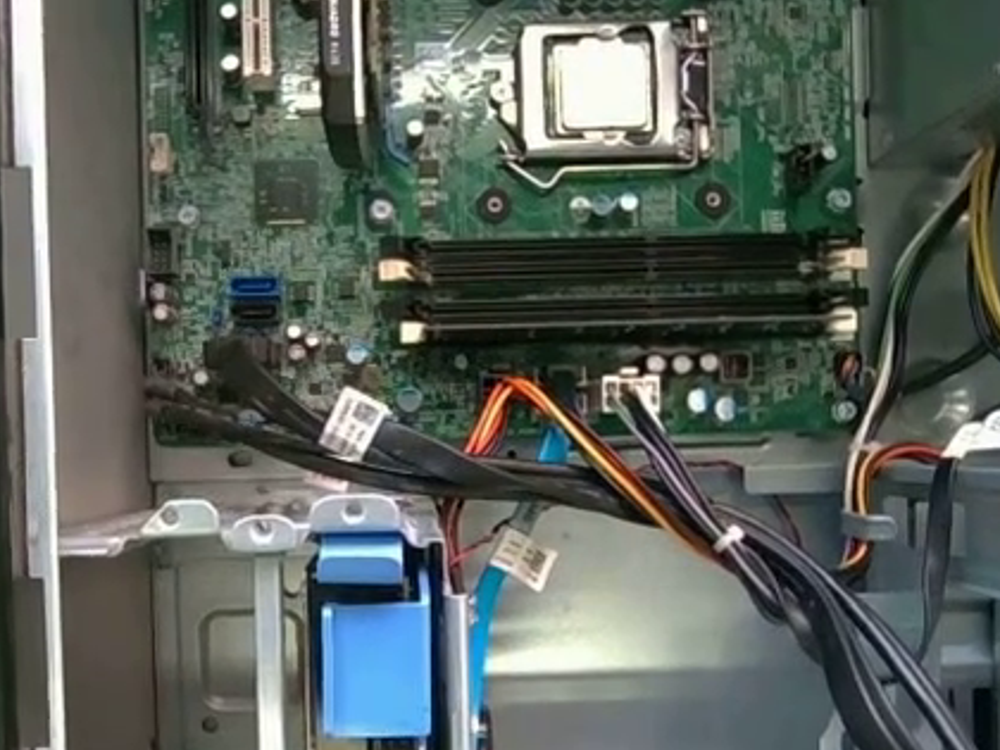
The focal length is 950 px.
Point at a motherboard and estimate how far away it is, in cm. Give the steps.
Location: (479, 132)
Edges: (148, 160), (855, 160)
Apparent span = 855 - 148 = 707 px
Actual span: about 24.4 cm
Distance from the camera = focal length * actual span / apparent span = 950 * 24.4 / 707 = 32.8 cm
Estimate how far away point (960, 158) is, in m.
0.323
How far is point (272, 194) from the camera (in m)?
0.323
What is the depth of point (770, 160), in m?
0.323
